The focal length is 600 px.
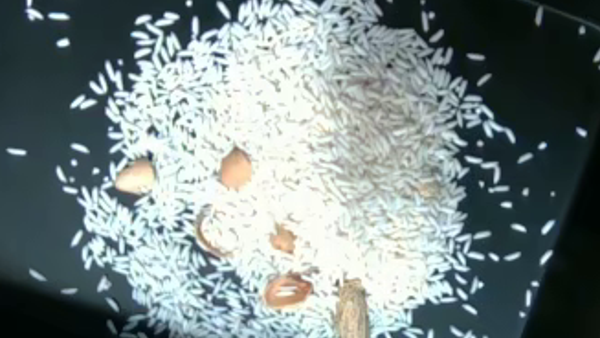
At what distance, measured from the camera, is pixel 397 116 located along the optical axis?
216 mm

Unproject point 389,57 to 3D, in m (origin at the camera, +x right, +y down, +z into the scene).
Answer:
(0.033, -0.040, 0.217)

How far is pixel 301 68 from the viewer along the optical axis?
219 millimetres

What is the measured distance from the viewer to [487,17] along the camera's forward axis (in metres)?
0.214

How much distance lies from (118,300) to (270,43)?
110mm

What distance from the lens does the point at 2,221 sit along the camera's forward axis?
23.2 cm

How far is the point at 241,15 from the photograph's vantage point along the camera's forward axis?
222 millimetres

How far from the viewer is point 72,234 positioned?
23.0cm

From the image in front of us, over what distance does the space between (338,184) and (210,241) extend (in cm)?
5.2

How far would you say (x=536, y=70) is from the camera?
0.214 m

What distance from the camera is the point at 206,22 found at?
0.223 meters

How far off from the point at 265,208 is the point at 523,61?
0.108 m

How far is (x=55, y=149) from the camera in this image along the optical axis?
22.9cm

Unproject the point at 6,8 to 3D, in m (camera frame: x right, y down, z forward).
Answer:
(-0.102, -0.056, 0.229)

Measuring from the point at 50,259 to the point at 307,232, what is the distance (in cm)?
9.6

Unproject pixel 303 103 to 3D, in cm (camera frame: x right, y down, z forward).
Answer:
(0.2, -2.3, 21.9)

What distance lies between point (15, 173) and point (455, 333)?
0.569 feet

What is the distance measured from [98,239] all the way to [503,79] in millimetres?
160
